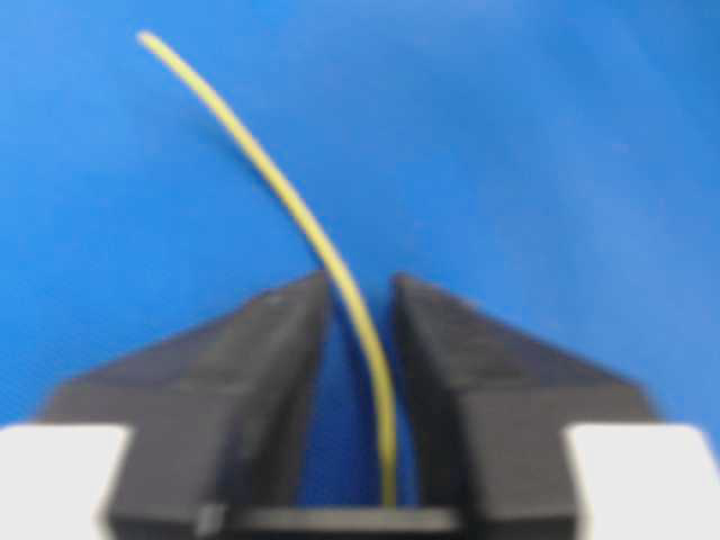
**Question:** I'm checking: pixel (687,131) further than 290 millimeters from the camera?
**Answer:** no

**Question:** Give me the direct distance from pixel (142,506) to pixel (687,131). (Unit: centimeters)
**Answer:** About 14.7 centimeters apart.

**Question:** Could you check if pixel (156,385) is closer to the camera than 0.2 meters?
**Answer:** yes

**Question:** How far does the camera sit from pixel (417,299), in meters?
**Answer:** About 0.123 meters from the camera.

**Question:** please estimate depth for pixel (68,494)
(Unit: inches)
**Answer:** Maybe 2.5 inches.

